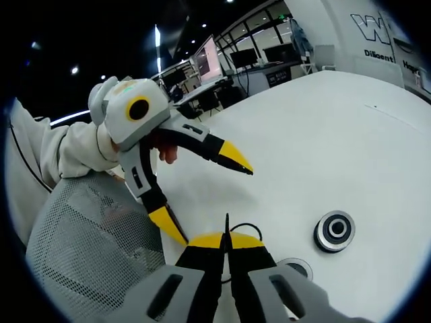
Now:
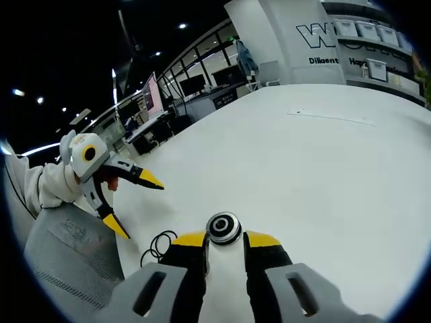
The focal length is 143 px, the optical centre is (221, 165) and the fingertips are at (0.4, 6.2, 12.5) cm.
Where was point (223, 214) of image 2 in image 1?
[341, 215]
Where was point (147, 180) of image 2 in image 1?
[230, 158]
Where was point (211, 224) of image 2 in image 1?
[327, 226]
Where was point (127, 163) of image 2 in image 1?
[199, 128]
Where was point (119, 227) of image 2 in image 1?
[172, 223]
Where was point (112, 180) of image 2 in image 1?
[168, 149]
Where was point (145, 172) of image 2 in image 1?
[228, 146]
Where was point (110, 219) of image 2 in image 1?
[161, 214]
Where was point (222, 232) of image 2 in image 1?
[339, 238]
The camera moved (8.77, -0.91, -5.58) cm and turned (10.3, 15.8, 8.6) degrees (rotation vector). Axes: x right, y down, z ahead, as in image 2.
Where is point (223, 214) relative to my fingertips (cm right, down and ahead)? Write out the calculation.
Same point in image 1: (341, 215)
Lens distortion: too large to triangulate
Depth by eye ≈ 16.9 cm
Right of the camera ≈ 0.3 cm
Down from the camera ≈ 6.1 cm
From the fingertips = (right, down, depth) - fingertips = (0.3, 6.1, 16.9) - (0.4, 6.2, 12.5) = (-0.1, -0.1, 4.4) cm
Would closing now pinch that exact spot? no
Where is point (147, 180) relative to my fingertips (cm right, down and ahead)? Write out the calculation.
Same point in image 1: (230, 158)
Lens distortion: too large to triangulate
Depth by eye ≈ 21.6 cm
Right of the camera ≈ -12.4 cm
Down from the camera ≈ 2.5 cm
From the fingertips = (right, down, depth) - fingertips = (-12.4, 2.5, 21.6) - (0.4, 6.2, 12.5) = (-12.8, -3.7, 9.1) cm
Would closing now pinch that exact spot? no
